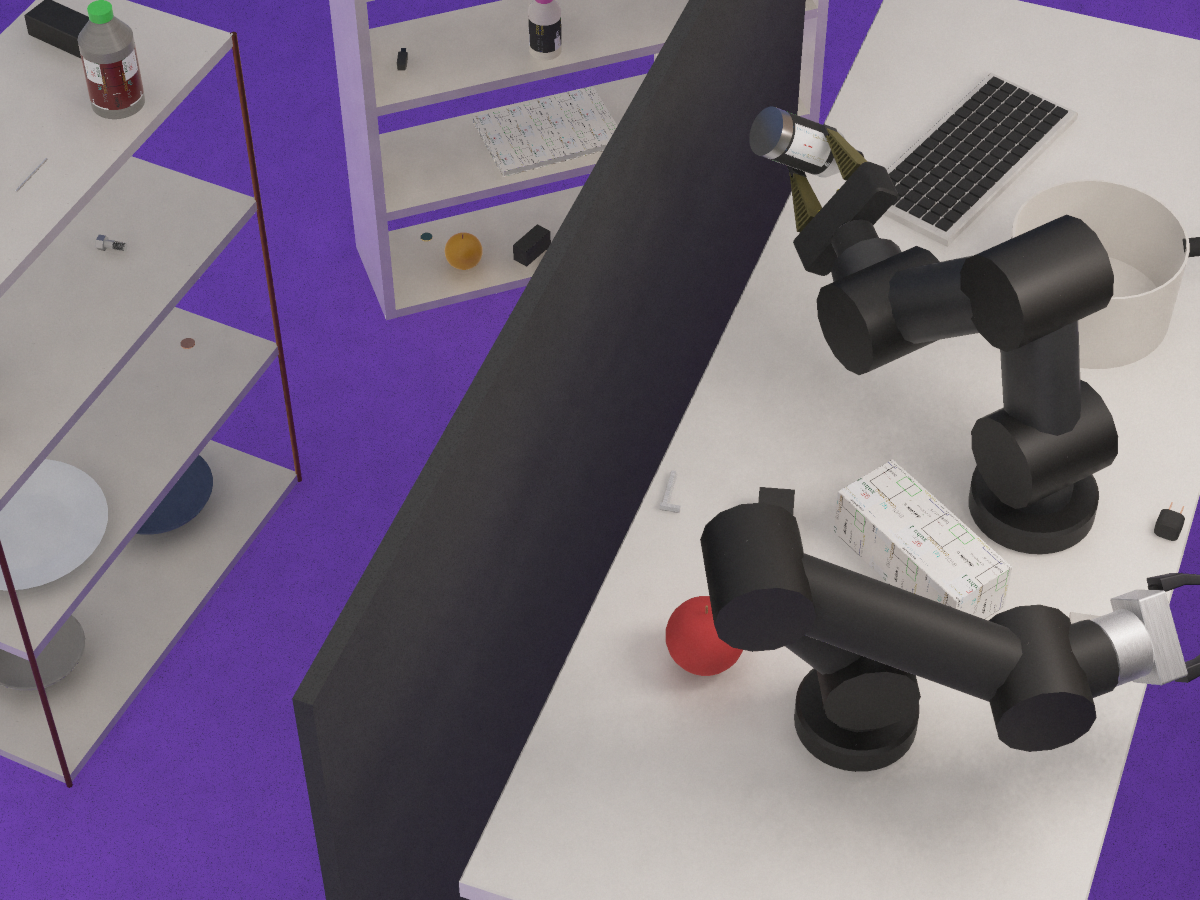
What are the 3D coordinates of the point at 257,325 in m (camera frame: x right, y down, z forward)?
(-0.572, -0.208, 4.010)

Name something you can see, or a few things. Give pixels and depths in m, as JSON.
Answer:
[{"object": "box", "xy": [920, 542], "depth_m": 2.500}, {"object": "charger", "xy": [1169, 524], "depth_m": 2.570}]

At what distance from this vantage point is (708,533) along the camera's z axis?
7.365ft

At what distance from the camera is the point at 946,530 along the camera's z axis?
2.51 m

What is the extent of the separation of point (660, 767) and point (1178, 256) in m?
0.89

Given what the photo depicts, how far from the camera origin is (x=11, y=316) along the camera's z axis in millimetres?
3187

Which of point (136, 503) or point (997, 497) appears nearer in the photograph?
point (997, 497)

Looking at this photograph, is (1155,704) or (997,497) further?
(1155,704)

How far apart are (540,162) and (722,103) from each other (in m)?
0.90

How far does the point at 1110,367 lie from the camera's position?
2.76 metres

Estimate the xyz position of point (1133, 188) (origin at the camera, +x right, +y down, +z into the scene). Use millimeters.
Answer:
(620, -304, 2794)

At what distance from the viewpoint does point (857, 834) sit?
7.678 ft

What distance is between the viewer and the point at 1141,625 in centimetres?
227.4

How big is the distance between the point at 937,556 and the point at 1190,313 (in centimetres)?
54.9

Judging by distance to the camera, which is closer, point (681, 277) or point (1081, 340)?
point (1081, 340)

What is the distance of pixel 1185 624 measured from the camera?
3.58 m

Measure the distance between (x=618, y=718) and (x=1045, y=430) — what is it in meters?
0.53

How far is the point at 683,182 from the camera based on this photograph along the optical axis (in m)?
2.96
